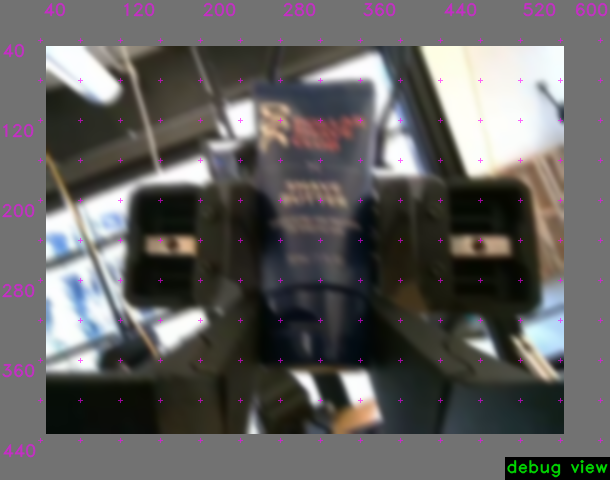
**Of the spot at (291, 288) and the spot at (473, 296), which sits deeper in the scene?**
The spot at (473, 296)

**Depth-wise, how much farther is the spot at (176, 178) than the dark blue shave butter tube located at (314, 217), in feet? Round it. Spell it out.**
Ten feet

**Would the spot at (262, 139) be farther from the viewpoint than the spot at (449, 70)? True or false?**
False

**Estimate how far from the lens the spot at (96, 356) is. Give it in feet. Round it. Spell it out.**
Ten feet

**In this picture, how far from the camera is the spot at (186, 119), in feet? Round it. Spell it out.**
Ten feet

